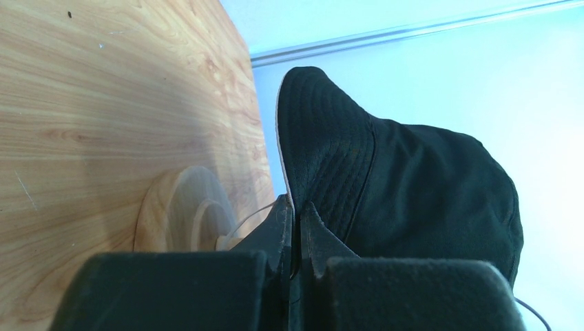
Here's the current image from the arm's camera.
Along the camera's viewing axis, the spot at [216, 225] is 259 mm out.
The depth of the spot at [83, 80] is 161 mm.
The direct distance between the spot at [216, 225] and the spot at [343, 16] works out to 613 mm.
